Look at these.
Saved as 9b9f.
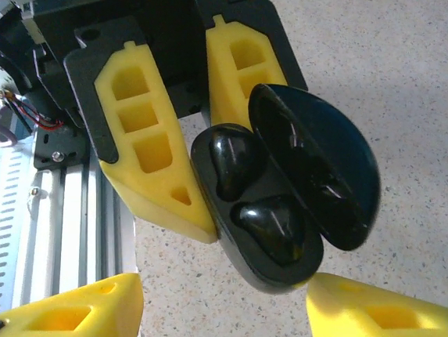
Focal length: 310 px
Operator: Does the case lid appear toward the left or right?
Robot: right
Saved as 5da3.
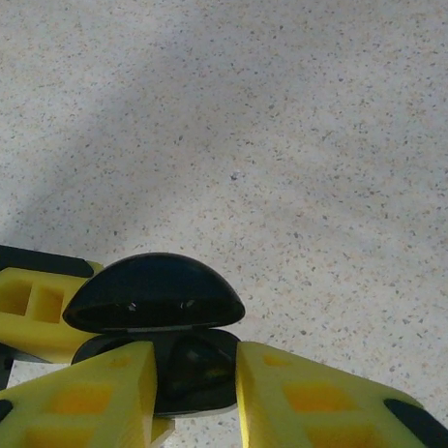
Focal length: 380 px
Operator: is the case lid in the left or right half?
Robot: left
